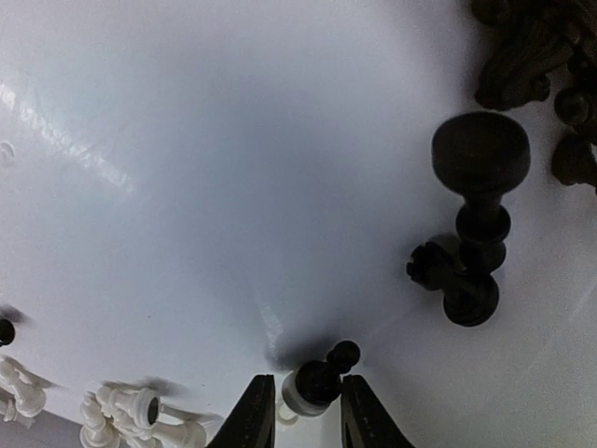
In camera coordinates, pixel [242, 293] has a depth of 7.4cm.
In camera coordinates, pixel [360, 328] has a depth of 9.1cm.
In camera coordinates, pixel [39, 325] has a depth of 6.9cm.
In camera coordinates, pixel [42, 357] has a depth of 7.8cm.
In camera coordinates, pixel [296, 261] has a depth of 7.1cm.
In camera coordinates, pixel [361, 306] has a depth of 8.5cm.
